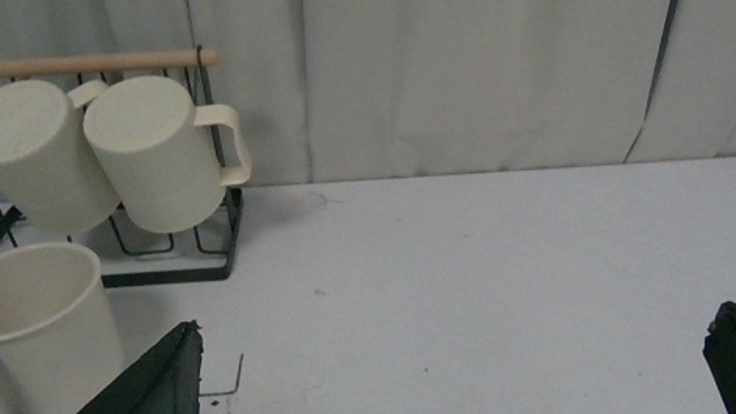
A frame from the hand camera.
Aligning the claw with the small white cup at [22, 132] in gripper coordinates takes 10.0 in to the left and 4.3 in down.
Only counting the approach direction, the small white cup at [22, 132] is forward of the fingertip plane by 12.1 in.
